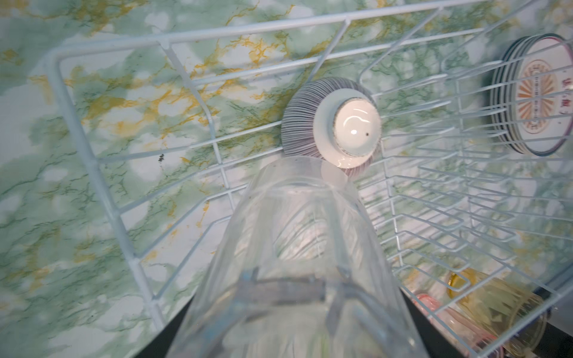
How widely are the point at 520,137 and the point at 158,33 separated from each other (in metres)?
0.503

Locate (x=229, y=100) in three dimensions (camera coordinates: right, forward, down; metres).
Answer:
(-0.077, 0.221, -0.067)

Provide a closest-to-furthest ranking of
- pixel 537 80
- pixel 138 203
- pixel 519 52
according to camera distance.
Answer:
pixel 138 203 → pixel 519 52 → pixel 537 80

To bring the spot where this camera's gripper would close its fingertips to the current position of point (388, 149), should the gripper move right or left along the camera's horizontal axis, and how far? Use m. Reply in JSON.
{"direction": "right", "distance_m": 0.129}

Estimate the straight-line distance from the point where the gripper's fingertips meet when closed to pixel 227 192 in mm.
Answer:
157

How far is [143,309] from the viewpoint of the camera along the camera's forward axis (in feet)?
0.702

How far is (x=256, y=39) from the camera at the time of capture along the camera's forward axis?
0.733 feet

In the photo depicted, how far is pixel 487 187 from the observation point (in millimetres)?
362

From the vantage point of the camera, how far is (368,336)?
45 millimetres

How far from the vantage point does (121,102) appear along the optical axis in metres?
0.192

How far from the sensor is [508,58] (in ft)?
1.015

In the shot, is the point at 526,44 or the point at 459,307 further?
the point at 459,307

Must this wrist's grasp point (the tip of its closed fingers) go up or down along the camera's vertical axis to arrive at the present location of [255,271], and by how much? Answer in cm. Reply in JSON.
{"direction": "up", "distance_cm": 2.4}

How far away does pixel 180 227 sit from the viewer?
8.58 inches

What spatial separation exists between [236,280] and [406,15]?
14.11 inches

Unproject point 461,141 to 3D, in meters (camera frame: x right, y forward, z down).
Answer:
(0.267, 0.332, -0.037)

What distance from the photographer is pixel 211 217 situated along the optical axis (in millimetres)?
227

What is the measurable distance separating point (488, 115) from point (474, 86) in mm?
59

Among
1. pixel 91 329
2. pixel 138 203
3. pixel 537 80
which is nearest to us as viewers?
pixel 138 203

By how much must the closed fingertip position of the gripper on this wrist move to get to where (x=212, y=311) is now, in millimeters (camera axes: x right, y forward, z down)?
(-20, -46, -18)

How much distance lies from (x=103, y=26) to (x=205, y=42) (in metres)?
0.086

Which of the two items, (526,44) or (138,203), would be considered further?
(526,44)

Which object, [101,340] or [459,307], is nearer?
[101,340]

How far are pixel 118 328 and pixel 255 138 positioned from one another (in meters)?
0.234

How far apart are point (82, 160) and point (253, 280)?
9.35 inches

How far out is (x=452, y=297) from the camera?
0.356 metres

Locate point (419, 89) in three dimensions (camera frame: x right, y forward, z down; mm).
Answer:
(177, 297, -105)
